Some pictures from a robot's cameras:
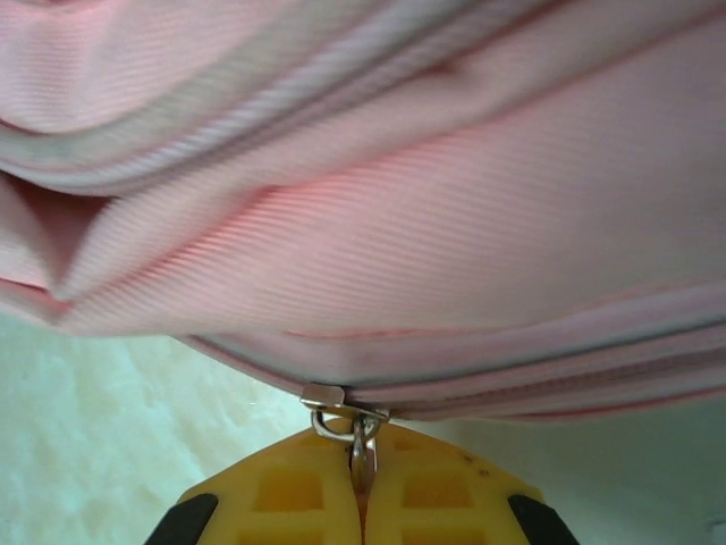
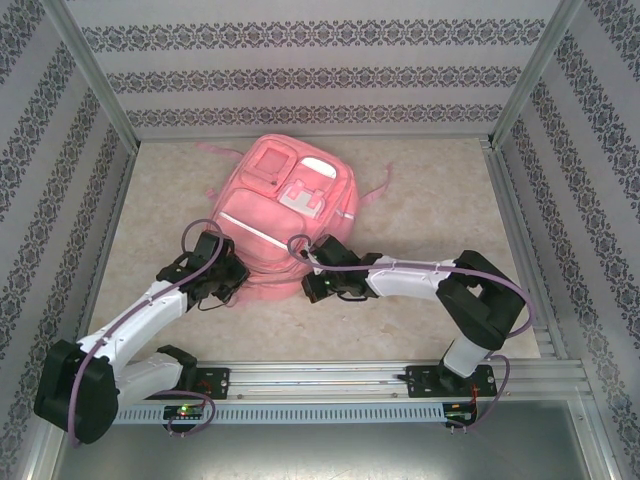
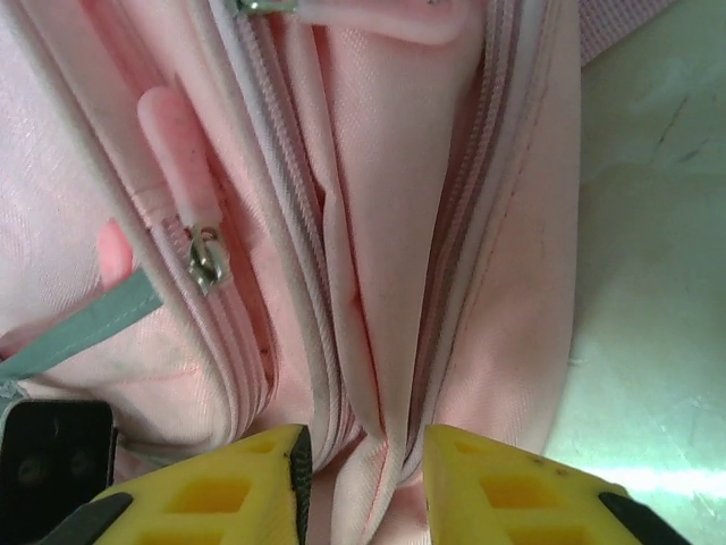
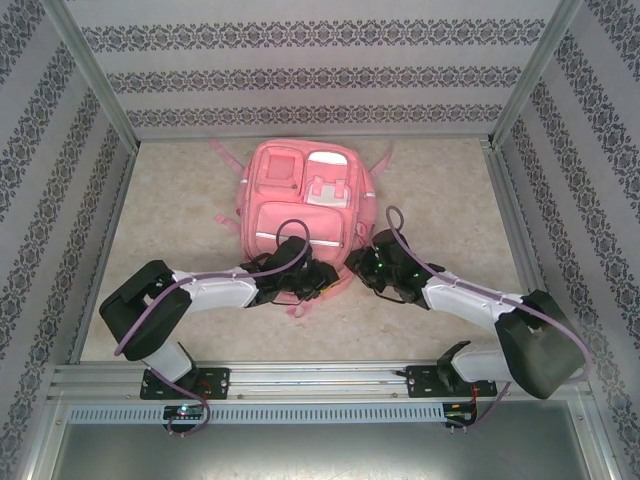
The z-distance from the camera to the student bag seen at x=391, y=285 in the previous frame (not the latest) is 10 centimeters.
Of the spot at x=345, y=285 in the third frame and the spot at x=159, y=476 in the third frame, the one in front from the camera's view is the spot at x=159, y=476 in the third frame.
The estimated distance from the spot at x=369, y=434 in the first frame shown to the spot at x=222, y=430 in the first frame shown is 8 centimeters.
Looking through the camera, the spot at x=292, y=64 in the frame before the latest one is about 8 centimeters away.
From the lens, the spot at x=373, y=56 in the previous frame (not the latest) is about 8 centimeters away.
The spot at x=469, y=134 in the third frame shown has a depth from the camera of 10 centimeters.
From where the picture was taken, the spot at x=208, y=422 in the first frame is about 15 centimeters away.
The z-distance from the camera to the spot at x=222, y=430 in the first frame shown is 14 centimeters.
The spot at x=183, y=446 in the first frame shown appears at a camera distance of 15 centimeters.
